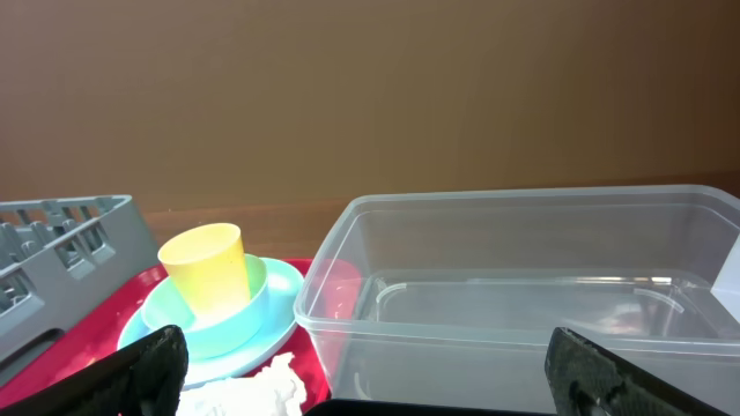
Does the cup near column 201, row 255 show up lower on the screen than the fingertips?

No.

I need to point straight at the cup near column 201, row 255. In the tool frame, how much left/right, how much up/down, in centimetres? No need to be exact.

Move the gripper 16 centimetres left and 12 centimetres down.

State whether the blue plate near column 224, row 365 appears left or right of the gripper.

Left, as far as I can tell.

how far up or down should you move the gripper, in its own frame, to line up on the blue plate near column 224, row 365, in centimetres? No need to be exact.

Shift 19 centimetres down.

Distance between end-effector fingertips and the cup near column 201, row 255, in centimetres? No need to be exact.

I estimate 30 centimetres.

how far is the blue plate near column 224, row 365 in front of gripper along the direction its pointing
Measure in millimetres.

Roughly 163 millimetres.

